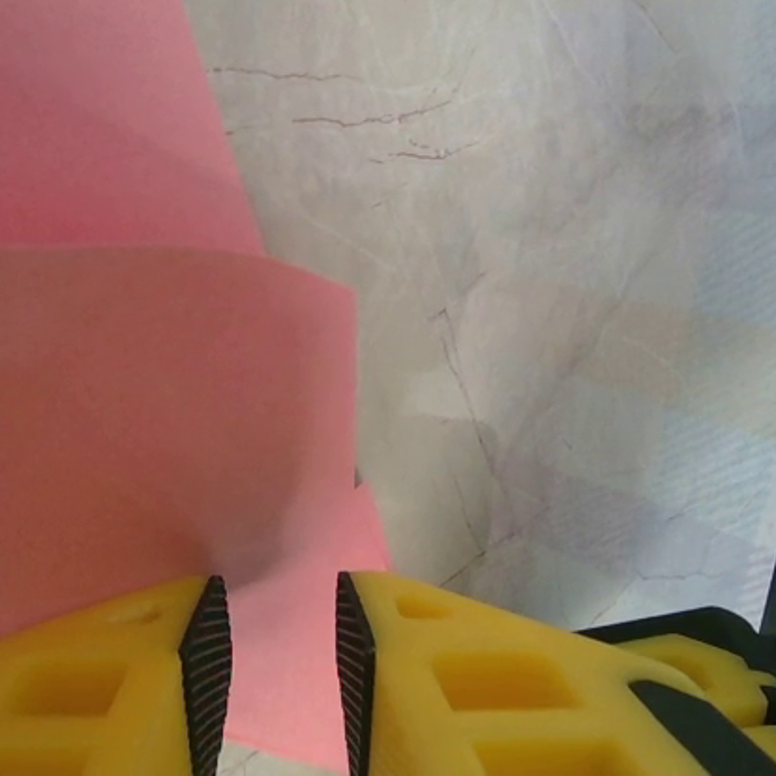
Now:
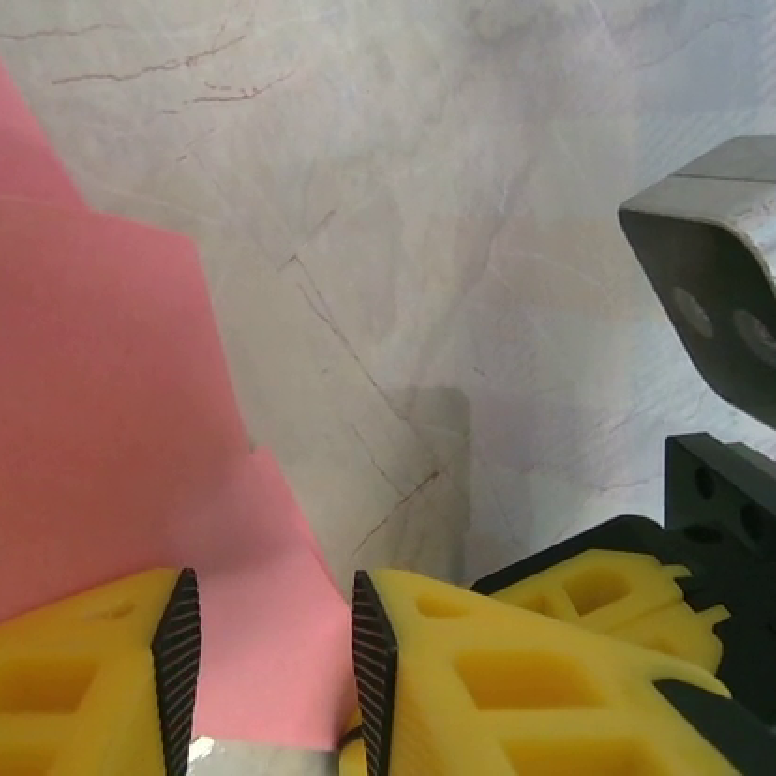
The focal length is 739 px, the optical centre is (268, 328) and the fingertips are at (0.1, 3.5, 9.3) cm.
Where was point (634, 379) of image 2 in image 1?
[693, 476]
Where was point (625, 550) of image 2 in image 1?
[711, 643]
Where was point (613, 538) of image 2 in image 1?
[699, 629]
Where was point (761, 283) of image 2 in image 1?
out of view
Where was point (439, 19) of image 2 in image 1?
[606, 109]
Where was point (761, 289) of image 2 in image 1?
out of view
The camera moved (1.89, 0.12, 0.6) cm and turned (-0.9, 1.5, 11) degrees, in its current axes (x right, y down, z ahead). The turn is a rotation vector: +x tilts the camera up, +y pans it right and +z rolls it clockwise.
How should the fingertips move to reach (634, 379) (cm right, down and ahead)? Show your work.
Match in image 1: (693, 476)
Lens distortion: small
With the camera's turn undone = (693, 476) rotated by (0.9, -1.5, -11) degrees = (686, 381)
Shift in x = 686 - 634 = 52 px
Pixels from centre = 686 - 268 = 418 px
Depth = (focal length * move right - pixels from centre * move ahead) / shift = (739 * 1.89 - 418 * 0.6) / 52 = (1396.71 - 250.8) / 52 = 1145.91 / 52 = 22.0 cm
Right of the camera = (x - centre x) * depth / focal length = (634 - 268) * 22.0 / 739 = 10.9 cm
Down from the camera = (y - centre y) * depth / focal length = (379 - 328) * 22.0 / 739 = 1.5 cm
From the fingertips = (right, down, depth) - fingertips = (10.9, 1.5, 22.0) - (0.1, 3.5, 9.3) = (10.8, -2.0, 12.7) cm
If I closed now, would that point be between the fingertips? no
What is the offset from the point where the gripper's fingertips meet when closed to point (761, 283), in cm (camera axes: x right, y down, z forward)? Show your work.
Match in image 1: out of view, so can't triangulate
Depth ≈ 9.5 cm
Right of the camera = (x - centre x) * depth / focal length = (761 - 268) * 9.5 / 739 = 6.3 cm
Down from the camera = (y - centre y) * depth / focal length = (283 - 328) * 9.5 / 739 = -0.6 cm
From the fingertips = (right, down, depth) - fingertips = (6.3, -0.6, 9.5) - (0.1, 3.5, 9.3) = (6.2, -4.1, 0.2) cm
If I closed now, would that point be between the fingertips? no
